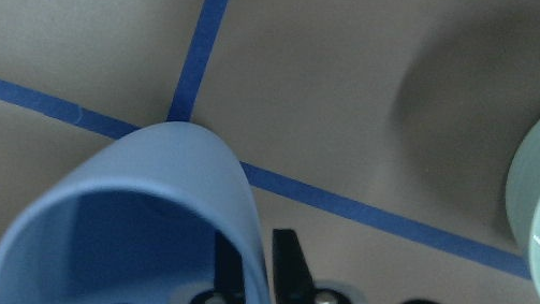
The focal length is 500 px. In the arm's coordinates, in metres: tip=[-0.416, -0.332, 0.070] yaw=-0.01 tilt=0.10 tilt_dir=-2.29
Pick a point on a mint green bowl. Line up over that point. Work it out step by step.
Mint green bowl: at (531, 179)
Where the gripper would land: (255, 247)
Error right in the image ≈ 0.107 m
Error up in the image ≈ 0.011 m
Image right, in the arm's axes = (cos(yaw), sin(yaw)) = (cos(-0.01), sin(-0.01)) = (1.000, -0.010)
Image up, in the arm's axes = (-sin(yaw), cos(yaw)) = (0.010, 1.000)
Move = error right · image right + error up · image up = 0.107 · (1.000, -0.010) + 0.011 · (0.010, 1.000) = (0.107, 0.010) m
New position = tip + move = (-0.416, -0.332) + (0.107, 0.010) = (-0.309, -0.322) m
Distance to move = √(0.107² + 0.010²) = 0.107 m
Lined up already (within 0.02 m)? 0.107 ≥ 0.02, so no
